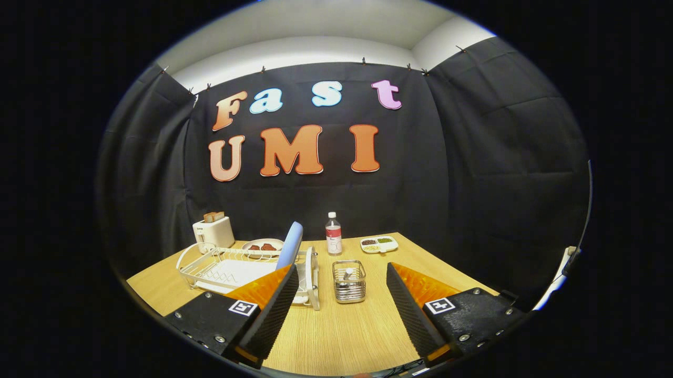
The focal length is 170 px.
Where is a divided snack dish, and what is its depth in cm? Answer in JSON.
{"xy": [379, 243], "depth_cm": 65.8}
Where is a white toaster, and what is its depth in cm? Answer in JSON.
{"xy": [213, 231], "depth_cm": 55.0}
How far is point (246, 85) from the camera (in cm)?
81.5
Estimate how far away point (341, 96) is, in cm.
84.8
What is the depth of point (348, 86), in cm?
84.6
